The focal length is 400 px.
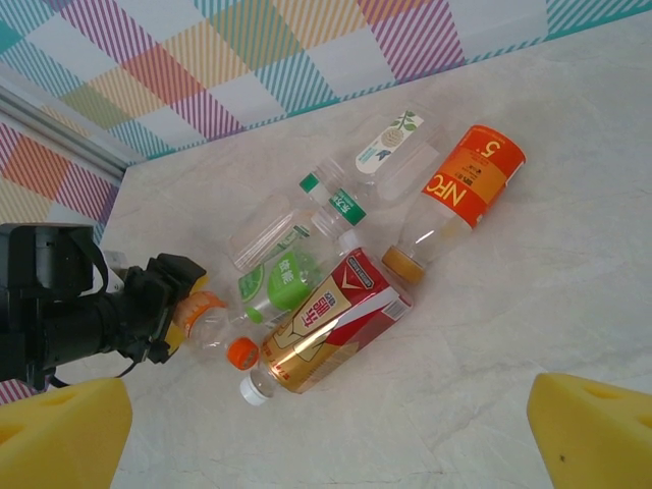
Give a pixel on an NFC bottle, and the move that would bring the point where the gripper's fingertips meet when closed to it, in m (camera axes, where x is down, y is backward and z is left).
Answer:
(463,194), offset (-0.079, -0.246, -0.119)

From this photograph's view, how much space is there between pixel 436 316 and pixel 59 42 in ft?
1.97

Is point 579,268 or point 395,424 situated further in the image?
point 395,424

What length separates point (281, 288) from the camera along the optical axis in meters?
0.40

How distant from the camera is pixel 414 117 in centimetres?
39.2

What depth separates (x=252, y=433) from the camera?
0.41 meters

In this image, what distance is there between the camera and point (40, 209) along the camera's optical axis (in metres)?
0.70

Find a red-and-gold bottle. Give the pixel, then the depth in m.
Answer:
[330,326], 0.344 m

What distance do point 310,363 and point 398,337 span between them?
87 mm

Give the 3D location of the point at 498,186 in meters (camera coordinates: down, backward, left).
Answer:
(-0.051, -0.343, -0.153)

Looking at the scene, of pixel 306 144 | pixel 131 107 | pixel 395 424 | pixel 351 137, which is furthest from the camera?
pixel 131 107

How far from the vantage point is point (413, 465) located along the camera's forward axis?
12.87 inches

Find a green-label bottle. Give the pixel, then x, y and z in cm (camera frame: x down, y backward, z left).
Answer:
(280, 283), at (3.8, -40.0, 4.0)

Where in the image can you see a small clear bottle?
(210,318)

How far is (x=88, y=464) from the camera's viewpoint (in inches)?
3.10

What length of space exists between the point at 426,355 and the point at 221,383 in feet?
0.79

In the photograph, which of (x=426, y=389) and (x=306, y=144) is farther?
(x=306, y=144)

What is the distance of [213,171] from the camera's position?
63.2 centimetres

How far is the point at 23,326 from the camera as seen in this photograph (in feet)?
1.02

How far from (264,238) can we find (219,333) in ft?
0.37

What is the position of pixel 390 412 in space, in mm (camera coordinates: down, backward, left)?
(147, -352, -61)
